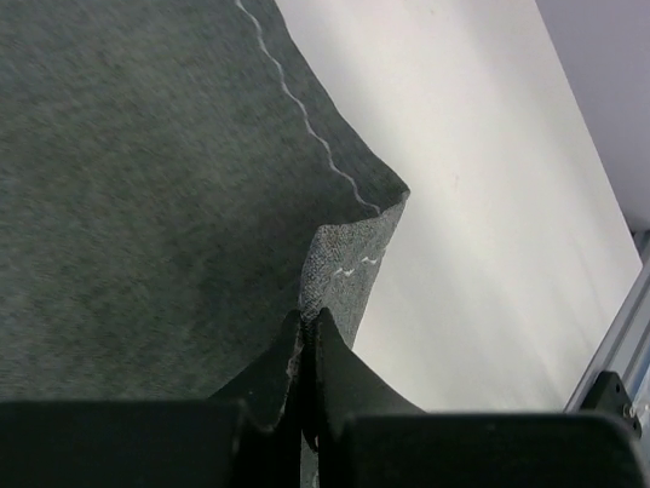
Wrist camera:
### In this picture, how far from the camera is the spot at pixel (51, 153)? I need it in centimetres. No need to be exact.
About 18cm from the camera.

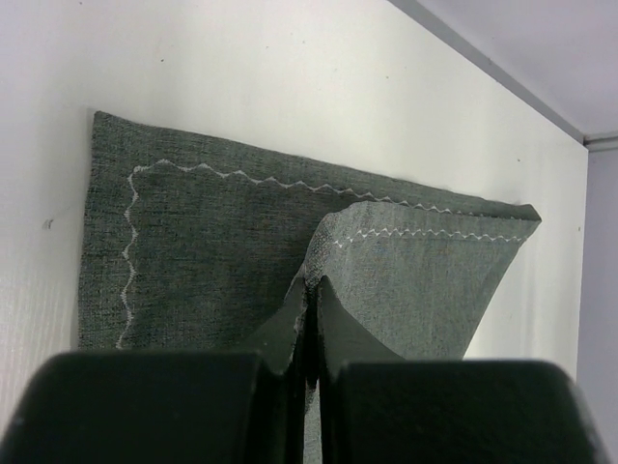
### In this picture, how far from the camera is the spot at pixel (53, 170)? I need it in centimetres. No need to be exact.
About 17cm from the camera.

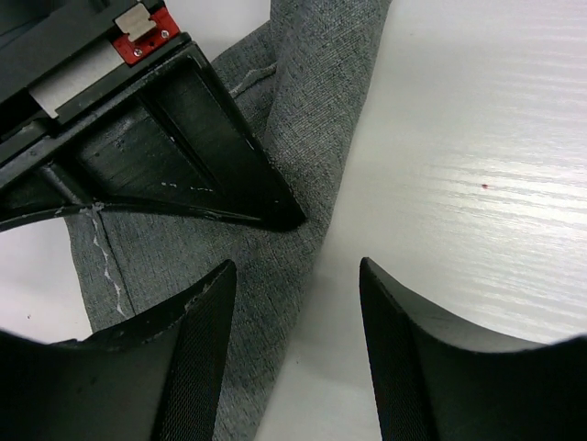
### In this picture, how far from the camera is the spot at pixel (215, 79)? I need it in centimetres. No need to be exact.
About 12cm from the camera.

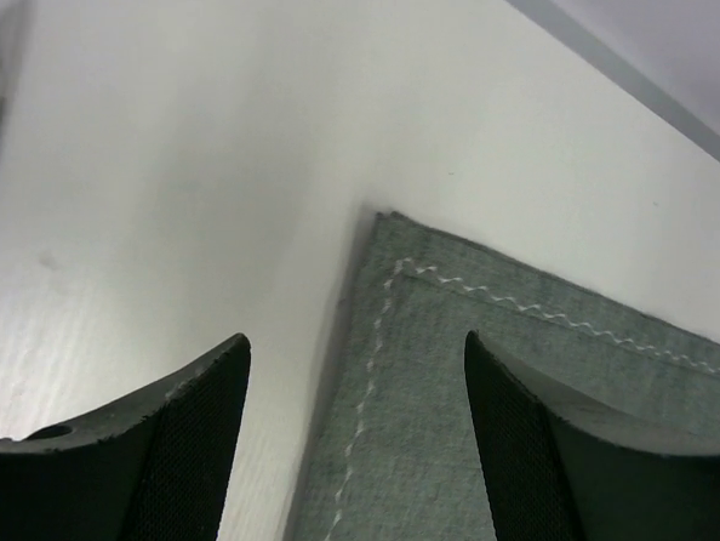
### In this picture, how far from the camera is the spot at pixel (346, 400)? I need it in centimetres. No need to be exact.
About 24cm from the camera.

